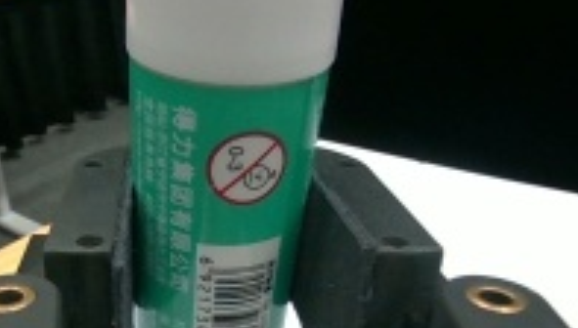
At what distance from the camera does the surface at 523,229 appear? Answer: 48.3 centimeters, roughly.
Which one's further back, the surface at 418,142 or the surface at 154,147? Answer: That would be the surface at 418,142.
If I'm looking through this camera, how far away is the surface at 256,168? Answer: Estimated at 7.5 centimeters.
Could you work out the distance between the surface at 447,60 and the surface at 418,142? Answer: Best guess: 15.3 centimeters.
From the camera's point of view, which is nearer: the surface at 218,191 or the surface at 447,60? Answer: That's the surface at 218,191.
